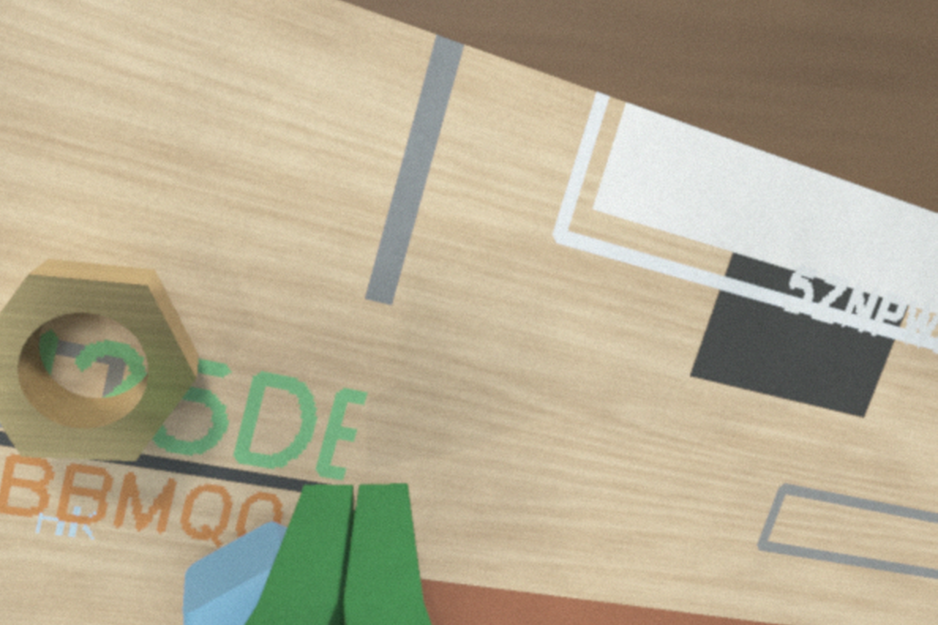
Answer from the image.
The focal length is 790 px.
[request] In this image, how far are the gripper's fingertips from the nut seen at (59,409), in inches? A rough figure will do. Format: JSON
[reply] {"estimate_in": 2}
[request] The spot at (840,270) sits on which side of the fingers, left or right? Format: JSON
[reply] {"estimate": "right"}
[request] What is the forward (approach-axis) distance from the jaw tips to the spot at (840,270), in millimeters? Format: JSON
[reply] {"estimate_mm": 46}
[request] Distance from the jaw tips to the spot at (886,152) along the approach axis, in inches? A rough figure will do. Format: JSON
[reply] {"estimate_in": 2}
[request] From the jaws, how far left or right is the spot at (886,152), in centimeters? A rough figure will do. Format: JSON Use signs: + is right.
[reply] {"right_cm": 10}
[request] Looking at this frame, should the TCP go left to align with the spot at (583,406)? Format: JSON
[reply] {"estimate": false}
